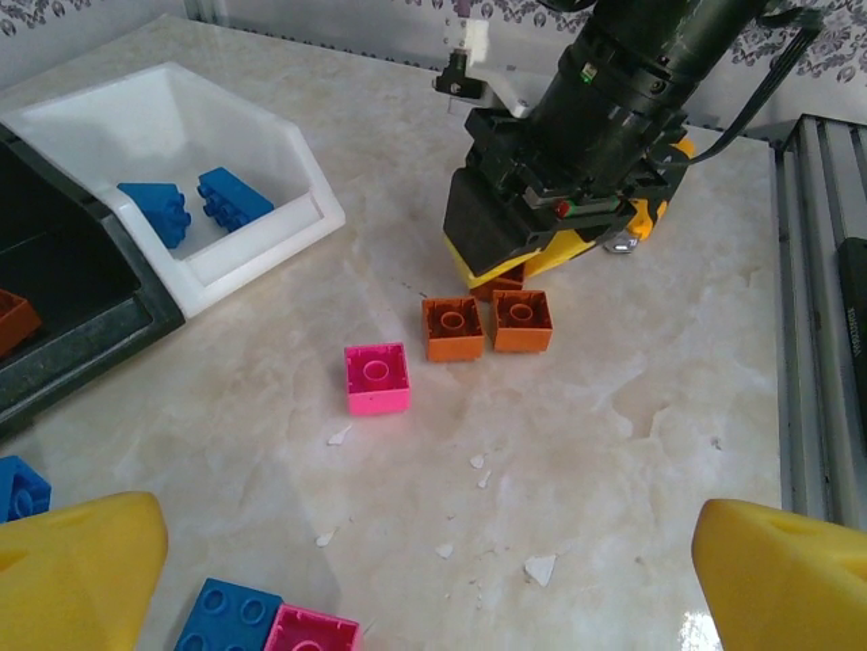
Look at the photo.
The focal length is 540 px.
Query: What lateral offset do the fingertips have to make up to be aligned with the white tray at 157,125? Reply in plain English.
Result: The side offset from the fingertips to the white tray works out to 203 mm to the left.
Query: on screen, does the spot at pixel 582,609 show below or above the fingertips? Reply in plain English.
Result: The spot at pixel 582,609 appears below the fingertips in the camera image.
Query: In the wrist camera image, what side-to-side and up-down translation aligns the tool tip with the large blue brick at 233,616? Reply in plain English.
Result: To line the gripper up with the large blue brick at 233,616, it should move 74 mm to the left and 114 mm down.
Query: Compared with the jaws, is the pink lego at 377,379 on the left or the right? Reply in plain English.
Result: Relative to my fingers, the pink lego at 377,379 is on my left.
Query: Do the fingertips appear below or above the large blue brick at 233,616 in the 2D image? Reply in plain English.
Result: The fingertips appear above the large blue brick at 233,616 in the 2D image.
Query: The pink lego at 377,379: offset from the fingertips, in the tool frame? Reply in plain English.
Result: Measured from the fingertips in the end effector's frame, the pink lego at 377,379 lies 26 mm to the left, 72 mm down and 167 mm forward.
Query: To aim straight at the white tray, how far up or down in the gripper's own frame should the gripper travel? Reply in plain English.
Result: In the wrist camera image, the vertical offset of the white tray from the gripper's pointing line is 36 mm up.
